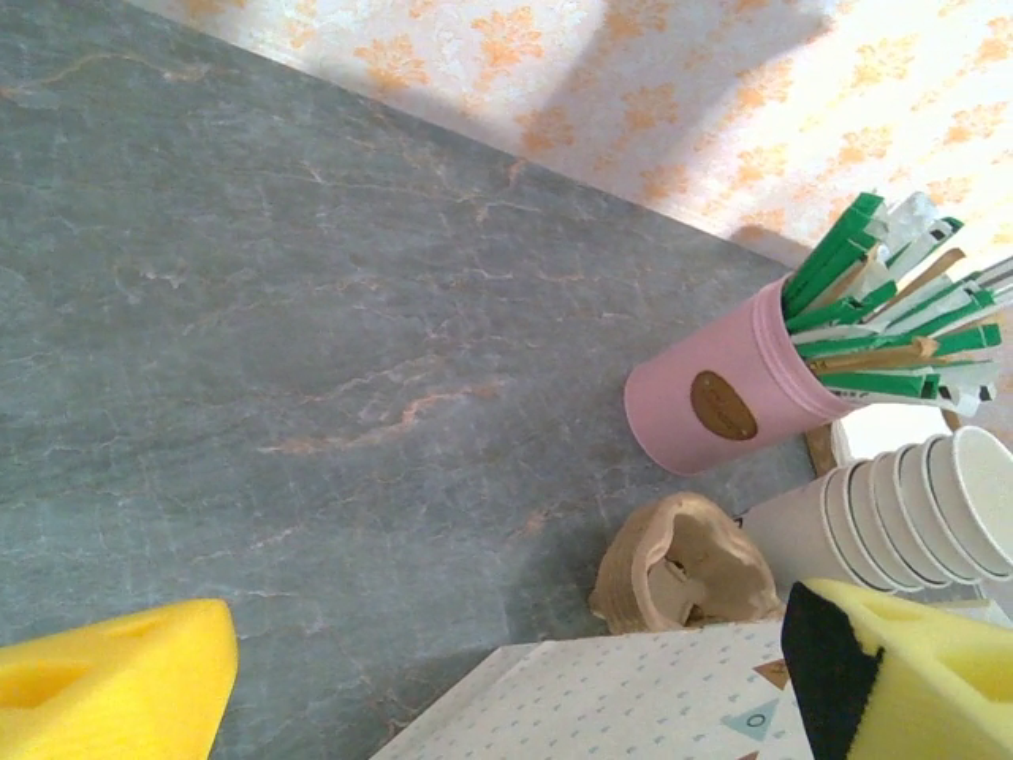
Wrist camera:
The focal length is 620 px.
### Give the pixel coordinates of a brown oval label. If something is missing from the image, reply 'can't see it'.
(x=724, y=406)

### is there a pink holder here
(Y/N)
Y

